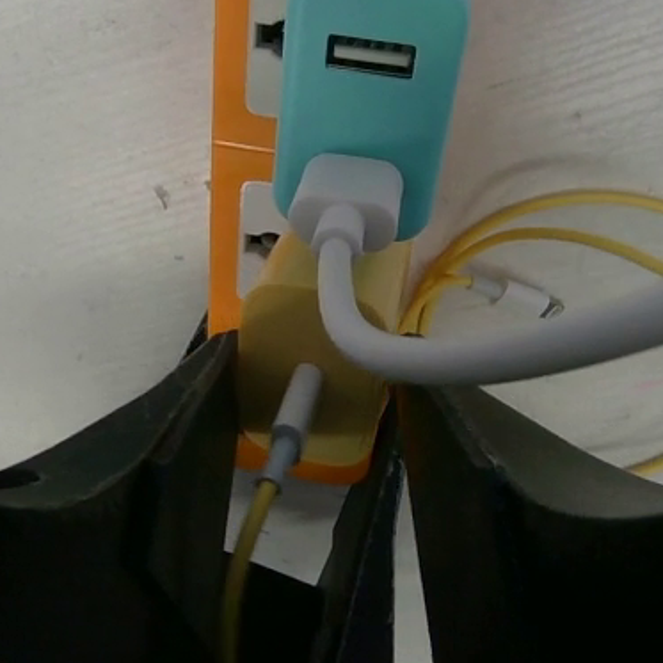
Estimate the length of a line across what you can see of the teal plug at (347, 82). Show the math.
Actual span ≈ 2.8 cm
Endpoints: (285, 70), (453, 103)
Span in pixels = sqrt((453 - 285)^2 + (103 - 70)^2) = 171 px
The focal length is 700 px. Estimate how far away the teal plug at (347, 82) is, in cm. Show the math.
Distance from the camera = focal length * actual span / span in pixels = 700 * 2.8 / 171 = 11.5 cm
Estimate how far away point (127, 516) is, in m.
0.064
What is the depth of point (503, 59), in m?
0.168
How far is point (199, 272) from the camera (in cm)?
21.2
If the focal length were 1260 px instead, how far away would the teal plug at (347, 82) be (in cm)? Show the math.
Distance from the camera = focal length * actual span / span in pixels = 1260 * 2.8 / 171 = 20.6 cm
